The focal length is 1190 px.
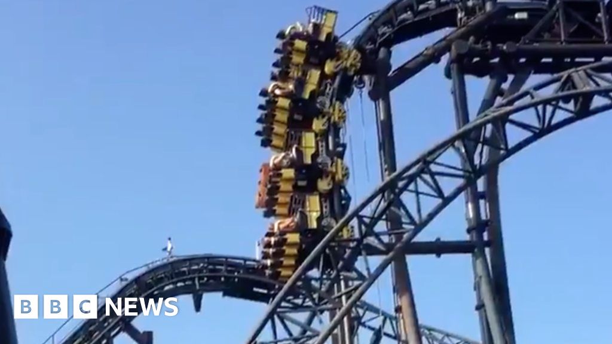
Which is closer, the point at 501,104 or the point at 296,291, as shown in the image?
the point at 501,104

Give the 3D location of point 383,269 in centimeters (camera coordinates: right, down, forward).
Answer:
(152, 190, 2320)

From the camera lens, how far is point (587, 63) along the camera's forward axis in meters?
25.7

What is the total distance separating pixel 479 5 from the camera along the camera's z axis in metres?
25.8

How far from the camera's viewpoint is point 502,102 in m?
23.1

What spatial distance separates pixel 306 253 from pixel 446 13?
6.26 m

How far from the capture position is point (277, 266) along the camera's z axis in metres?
25.7

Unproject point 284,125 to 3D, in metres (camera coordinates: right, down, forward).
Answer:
(-0.47, -1.00, 25.59)

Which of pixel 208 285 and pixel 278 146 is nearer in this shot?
pixel 278 146

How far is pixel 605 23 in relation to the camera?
25.2 metres

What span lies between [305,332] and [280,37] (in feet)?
27.9

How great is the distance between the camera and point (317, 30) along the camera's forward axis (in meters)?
25.4

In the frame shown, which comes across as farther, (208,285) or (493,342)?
(208,285)

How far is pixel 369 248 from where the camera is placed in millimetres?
23875

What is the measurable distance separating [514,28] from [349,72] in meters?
3.85

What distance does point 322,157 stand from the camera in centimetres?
2534

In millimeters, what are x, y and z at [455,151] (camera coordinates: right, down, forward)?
(2927, -391, 23250)

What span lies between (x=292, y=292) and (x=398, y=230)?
4373 millimetres

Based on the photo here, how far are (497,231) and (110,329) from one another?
12046 millimetres

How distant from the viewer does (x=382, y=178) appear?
24953 millimetres

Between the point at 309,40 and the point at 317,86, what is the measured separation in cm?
100

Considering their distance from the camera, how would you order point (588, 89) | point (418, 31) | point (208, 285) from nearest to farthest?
point (588, 89), point (418, 31), point (208, 285)

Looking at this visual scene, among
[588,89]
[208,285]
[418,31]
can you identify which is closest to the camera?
[588,89]
